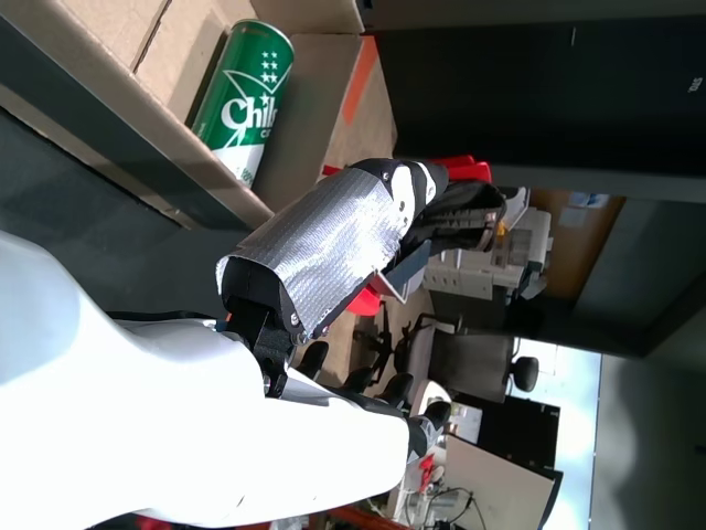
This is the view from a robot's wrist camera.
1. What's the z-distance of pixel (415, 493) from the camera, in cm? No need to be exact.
~129 centimeters
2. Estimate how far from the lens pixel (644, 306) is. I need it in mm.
~4198 millimeters
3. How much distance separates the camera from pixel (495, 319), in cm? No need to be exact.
~467 centimeters
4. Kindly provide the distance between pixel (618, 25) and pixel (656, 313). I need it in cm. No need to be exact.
~329 centimeters
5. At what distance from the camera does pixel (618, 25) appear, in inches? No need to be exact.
~75 inches
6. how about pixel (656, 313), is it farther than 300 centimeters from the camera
yes
